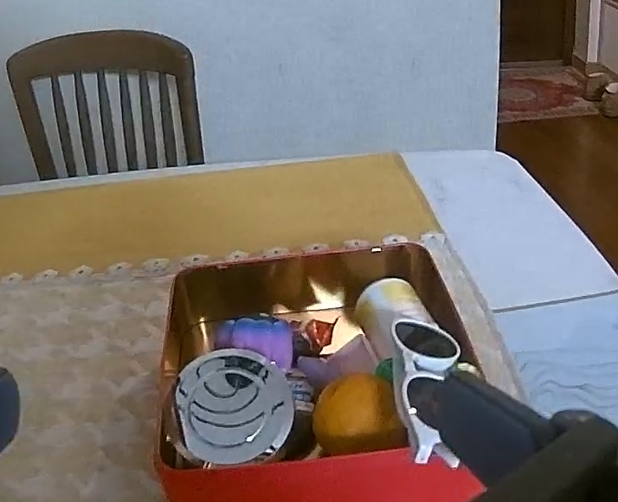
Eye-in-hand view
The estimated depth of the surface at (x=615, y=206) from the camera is 1.972m.
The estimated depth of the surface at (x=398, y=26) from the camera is 1.303m.
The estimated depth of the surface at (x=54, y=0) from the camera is 1.169m.
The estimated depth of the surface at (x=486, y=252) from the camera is 0.543m.
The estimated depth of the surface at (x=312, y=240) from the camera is 0.570m.
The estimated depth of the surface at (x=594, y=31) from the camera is 2.764m.
